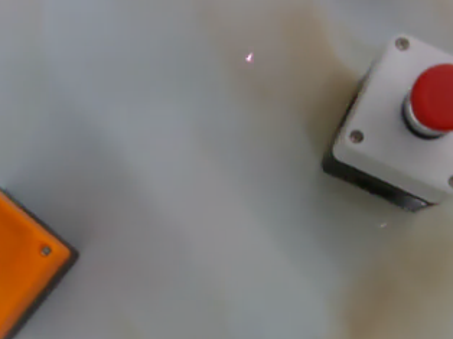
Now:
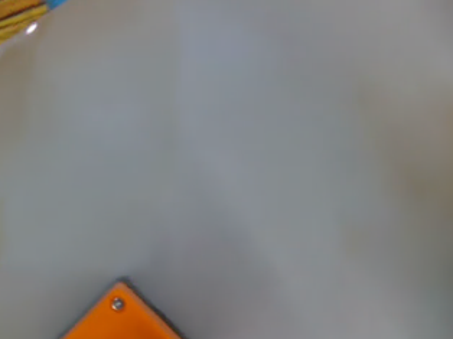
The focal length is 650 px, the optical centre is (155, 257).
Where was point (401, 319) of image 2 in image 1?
[256, 206]
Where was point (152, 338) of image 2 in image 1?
out of view
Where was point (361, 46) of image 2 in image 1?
out of view
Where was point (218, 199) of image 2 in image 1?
[82, 115]
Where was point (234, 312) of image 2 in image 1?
[104, 211]
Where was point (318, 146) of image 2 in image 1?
[166, 61]
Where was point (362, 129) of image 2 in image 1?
[204, 42]
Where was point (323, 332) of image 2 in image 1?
[186, 223]
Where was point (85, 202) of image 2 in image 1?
out of view
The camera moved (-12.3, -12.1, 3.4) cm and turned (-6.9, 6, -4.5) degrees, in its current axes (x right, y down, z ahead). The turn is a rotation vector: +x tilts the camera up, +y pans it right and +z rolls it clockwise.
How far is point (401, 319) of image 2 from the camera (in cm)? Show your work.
In image 1: (256, 206)
Lens distortion: small
With the camera's turn undone = (256, 206) rotated by (6.9, -6, 4.5) degrees = (195, 133)
Shift in x = 195 - 401 = -206 px
Pixels from centre = 195 - 155 = 40 px
Depth = (focal length × move right - pixels from centre × move ahead) / shift = (650 × (-12.3) - 40 × 3.4) / (-206) = (-7995 - 136) / (-206) = -8131 / (-206) = 39.5 cm
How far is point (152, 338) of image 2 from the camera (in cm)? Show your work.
In image 1: out of view, so can't triangulate
Estimated depth ≈ 32.4 cm
